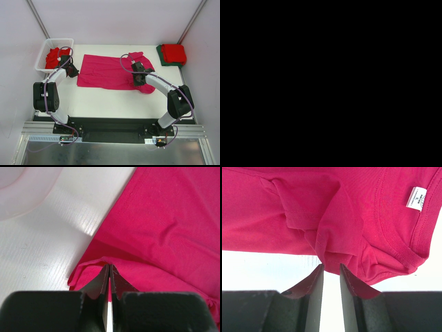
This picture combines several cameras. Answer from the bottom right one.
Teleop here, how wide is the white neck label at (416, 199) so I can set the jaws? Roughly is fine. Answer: The true width of the white neck label at (416, 199) is 0.02 metres.
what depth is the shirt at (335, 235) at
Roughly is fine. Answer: The range from the camera to the shirt at (335, 235) is 0.16 metres.
